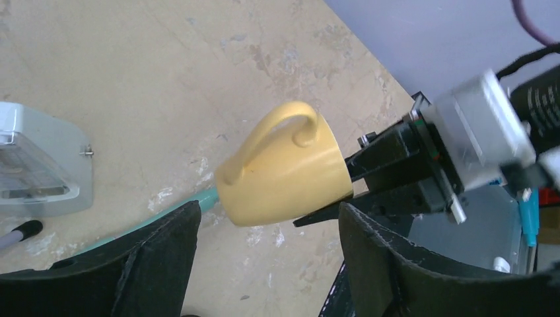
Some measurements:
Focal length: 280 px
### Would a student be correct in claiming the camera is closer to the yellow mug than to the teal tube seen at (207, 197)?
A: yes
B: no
A: yes

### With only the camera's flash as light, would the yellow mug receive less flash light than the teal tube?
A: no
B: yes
A: no

